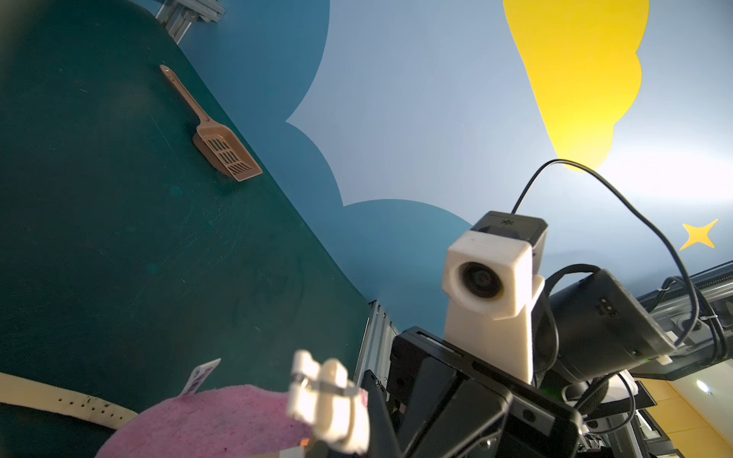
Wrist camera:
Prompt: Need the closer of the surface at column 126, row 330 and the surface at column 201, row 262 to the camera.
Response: surface at column 126, row 330

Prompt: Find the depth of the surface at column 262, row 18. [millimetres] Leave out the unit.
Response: 490

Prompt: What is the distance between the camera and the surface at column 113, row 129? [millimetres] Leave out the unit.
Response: 310

